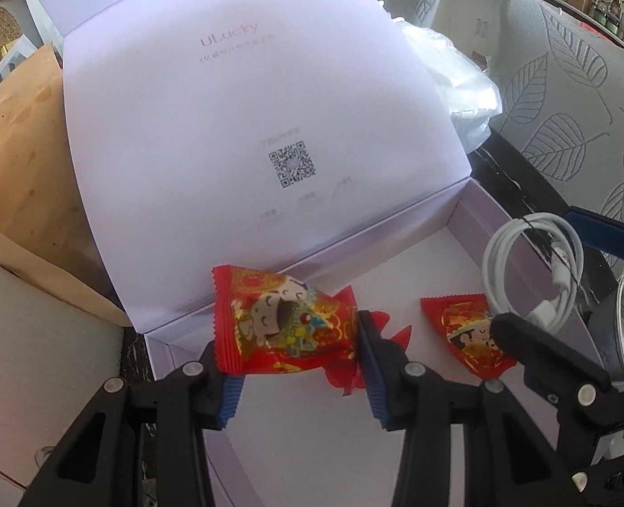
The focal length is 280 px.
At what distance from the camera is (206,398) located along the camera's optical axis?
6.8 centimetres

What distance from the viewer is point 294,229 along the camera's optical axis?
0.438 feet

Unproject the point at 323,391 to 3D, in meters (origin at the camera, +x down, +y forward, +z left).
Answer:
(0.085, 0.155, -0.008)

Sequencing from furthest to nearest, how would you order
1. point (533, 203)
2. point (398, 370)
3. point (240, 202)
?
point (533, 203) → point (240, 202) → point (398, 370)

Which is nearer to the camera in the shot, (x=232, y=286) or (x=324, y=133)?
(x=232, y=286)

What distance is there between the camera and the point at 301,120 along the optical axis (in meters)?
0.128

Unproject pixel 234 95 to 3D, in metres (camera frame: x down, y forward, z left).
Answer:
(-0.081, 0.120, 0.040)

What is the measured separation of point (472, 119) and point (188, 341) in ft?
0.803

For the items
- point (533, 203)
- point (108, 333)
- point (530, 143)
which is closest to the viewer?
point (108, 333)

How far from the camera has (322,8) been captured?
0.124 m

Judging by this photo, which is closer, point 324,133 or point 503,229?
point 503,229

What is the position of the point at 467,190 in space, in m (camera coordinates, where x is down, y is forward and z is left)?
(-0.042, 0.163, -0.106)

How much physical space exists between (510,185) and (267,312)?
27.1 centimetres

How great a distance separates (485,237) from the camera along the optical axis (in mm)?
165

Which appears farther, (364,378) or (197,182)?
(197,182)

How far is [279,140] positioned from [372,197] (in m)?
0.057

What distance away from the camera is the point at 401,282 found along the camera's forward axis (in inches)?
7.24

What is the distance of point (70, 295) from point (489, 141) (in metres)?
0.423

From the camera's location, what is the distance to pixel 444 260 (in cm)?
18.8

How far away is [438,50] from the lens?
159 mm

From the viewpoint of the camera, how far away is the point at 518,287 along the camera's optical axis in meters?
0.149

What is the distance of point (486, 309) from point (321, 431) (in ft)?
0.412

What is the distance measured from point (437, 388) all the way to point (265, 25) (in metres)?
0.191
